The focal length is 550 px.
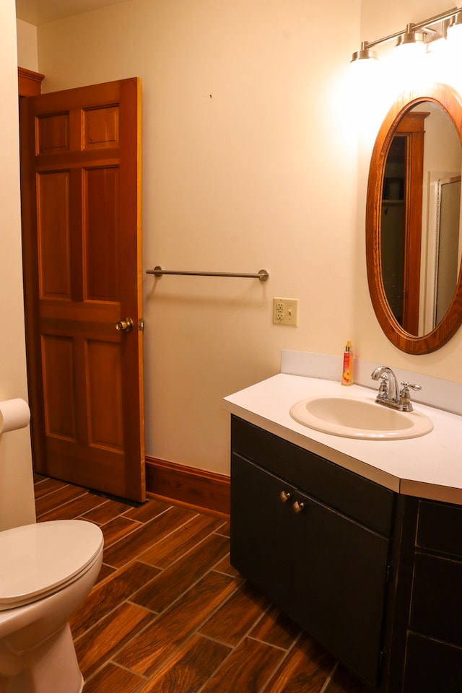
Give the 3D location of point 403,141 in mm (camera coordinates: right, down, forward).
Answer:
(624, -741, 2010)

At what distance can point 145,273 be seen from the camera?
9.29ft

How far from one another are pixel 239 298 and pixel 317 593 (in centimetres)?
132

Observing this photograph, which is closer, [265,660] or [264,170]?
[265,660]

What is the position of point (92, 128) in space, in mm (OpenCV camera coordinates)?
(-685, -1073, 2734)

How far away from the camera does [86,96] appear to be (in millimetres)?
2699

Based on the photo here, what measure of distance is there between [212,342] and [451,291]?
1.18 metres

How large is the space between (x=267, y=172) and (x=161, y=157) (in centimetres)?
60

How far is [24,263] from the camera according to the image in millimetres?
3062

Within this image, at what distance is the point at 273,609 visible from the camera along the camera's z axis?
208cm

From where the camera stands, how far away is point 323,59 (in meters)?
2.21

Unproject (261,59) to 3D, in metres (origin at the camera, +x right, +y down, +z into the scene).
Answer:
(0.13, -1.22, 2.36)

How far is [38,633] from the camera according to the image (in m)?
1.46

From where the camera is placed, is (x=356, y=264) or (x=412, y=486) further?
(x=356, y=264)

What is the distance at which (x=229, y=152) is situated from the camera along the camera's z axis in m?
2.51

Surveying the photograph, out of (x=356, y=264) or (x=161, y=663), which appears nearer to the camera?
(x=161, y=663)

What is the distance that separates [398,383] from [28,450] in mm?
1356

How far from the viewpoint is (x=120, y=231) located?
8.91 feet

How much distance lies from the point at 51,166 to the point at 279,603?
2.33m

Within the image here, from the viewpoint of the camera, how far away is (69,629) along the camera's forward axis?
68.1 inches

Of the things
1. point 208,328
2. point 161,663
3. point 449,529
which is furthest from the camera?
point 208,328

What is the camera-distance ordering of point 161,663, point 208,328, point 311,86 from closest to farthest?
point 161,663
point 311,86
point 208,328

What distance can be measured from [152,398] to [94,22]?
1.94 meters
